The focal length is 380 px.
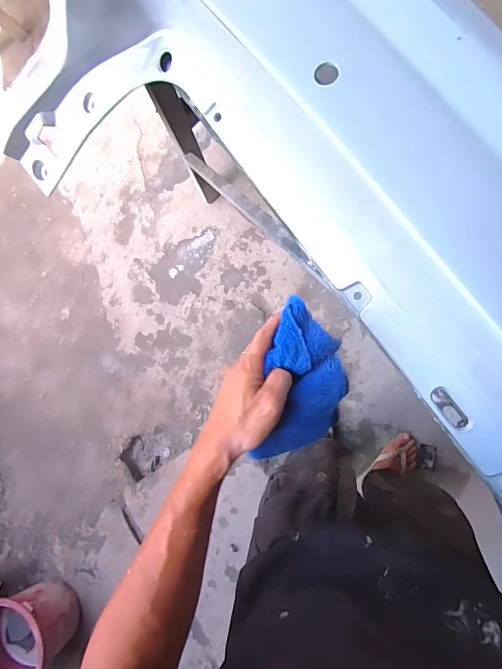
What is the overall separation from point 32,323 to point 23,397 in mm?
297

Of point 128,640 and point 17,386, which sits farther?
point 17,386

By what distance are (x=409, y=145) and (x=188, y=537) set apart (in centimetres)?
37.8

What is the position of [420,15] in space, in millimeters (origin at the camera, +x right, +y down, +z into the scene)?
(132, -249, 295)

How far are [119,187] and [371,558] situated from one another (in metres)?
1.438

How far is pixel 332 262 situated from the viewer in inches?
17.12

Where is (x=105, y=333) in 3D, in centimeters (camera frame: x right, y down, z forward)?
(-54.3, -0.3, 141.6)

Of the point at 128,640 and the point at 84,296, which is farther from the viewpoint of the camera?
the point at 84,296

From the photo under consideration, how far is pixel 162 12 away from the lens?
0.481m

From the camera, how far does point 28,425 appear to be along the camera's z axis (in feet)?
4.941

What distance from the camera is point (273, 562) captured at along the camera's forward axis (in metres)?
0.392

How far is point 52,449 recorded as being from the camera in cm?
146.6

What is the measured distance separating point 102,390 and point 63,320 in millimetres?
309

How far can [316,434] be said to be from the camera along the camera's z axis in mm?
431

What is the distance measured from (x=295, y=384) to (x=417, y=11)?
12.77 inches

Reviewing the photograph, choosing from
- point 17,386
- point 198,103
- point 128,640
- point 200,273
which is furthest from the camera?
point 17,386

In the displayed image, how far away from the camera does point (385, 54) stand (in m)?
0.301

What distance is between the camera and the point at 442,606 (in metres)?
0.290

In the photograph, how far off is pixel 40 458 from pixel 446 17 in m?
1.697

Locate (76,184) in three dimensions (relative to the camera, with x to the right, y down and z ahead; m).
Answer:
(-0.669, -0.574, 1.449)

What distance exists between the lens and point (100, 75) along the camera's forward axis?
58.6 centimetres

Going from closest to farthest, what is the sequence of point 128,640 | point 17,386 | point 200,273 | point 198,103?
point 128,640, point 198,103, point 200,273, point 17,386

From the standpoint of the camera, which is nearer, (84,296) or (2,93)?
(84,296)
